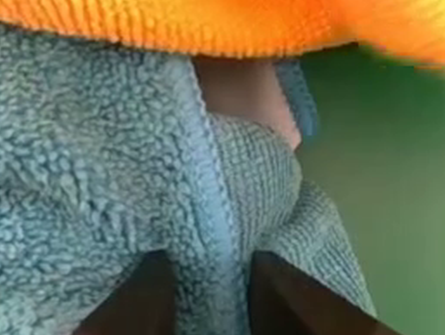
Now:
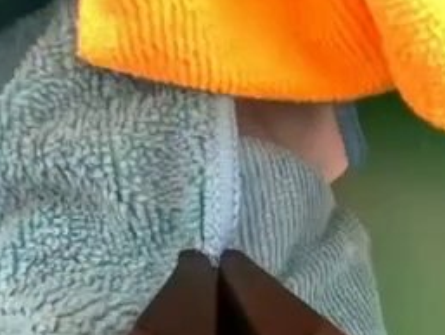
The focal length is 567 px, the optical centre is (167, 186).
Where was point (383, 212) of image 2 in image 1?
[341, 204]
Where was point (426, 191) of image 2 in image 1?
[389, 179]
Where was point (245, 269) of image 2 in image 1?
on the gripper
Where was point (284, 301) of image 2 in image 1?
on the gripper
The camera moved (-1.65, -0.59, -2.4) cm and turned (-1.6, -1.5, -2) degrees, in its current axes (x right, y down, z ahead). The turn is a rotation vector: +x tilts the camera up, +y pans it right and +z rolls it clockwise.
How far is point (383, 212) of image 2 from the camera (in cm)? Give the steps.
Same point in image 1: (341, 204)
Lens distortion: small
With the camera's turn undone = (341, 204) rotated by (1.6, 1.5, 2) degrees = (357, 195)
Shift in x = 357 − 383 = -26 px
Pixels from centre = 357 − 167 = 190 px
Depth = (focal length × move right − pixels from centre × move ahead) / shift = (567 × (-1.65) − 190 × (-2.4)) / (-26) = (-935.55 − (-456)) / (-26) = -479.55 / (-26) = 18.4 cm
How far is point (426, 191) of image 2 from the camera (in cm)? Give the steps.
Same point in image 1: (389, 179)
Lens distortion: small
With the camera's turn undone = (389, 179) rotated by (1.6, 1.5, 2) degrees = (407, 171)
Shift in y = 171 − 191 = -20 px
Pixels from centre = 171 − 186 = -15 px
Depth = (focal length × move down − pixels from centre × move ahead) / shift = (567 × (-0.59) − (-15) × (-2.4)) / (-20) = (-334.53 − 36) / (-20) = -370.53 / (-20) = 18.5 cm
